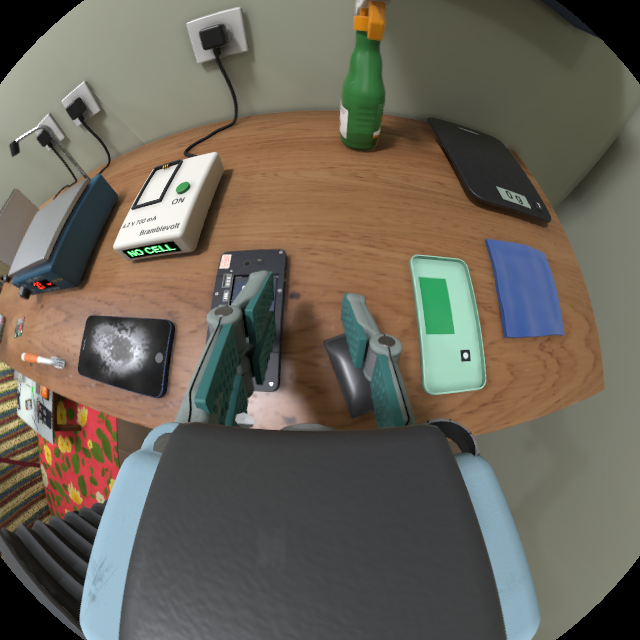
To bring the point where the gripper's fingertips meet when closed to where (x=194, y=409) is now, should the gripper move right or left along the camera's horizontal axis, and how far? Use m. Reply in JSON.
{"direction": "left", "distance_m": 0.026}

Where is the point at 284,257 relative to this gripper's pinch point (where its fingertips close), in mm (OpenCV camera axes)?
(-23, -53, 62)

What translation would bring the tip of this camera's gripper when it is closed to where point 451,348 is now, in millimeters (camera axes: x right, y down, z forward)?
(116, 23, 45)

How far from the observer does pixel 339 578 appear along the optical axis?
1.0cm

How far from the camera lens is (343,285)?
196 mm

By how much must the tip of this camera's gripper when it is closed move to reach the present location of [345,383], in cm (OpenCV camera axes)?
(2.5, 4.5, 3.4)

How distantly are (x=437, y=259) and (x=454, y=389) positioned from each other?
118mm

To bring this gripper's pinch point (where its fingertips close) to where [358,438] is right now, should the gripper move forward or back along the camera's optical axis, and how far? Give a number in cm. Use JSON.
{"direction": "back", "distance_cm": 11.1}

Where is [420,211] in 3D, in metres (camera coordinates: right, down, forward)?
(0.107, -0.116, 0.223)

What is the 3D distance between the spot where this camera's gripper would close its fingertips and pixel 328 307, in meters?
0.061

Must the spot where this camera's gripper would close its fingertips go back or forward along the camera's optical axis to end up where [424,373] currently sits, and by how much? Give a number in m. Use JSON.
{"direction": "forward", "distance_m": 0.035}

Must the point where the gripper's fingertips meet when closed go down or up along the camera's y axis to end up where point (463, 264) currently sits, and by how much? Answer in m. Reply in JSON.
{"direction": "up", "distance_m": 0.054}

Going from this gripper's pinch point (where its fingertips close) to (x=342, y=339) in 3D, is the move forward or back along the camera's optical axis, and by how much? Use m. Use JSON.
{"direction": "forward", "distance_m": 0.044}

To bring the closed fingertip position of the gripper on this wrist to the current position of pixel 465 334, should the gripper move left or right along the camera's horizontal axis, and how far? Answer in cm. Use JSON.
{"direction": "right", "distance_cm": 13.3}

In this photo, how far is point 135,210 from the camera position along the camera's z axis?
0.189m

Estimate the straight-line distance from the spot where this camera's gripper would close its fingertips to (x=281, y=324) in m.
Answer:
0.053

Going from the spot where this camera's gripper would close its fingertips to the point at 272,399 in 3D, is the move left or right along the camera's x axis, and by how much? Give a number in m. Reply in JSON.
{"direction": "left", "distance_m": 0.029}

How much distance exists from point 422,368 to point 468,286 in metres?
0.095

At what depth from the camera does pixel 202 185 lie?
0.643 feet

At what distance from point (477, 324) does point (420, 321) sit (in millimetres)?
60
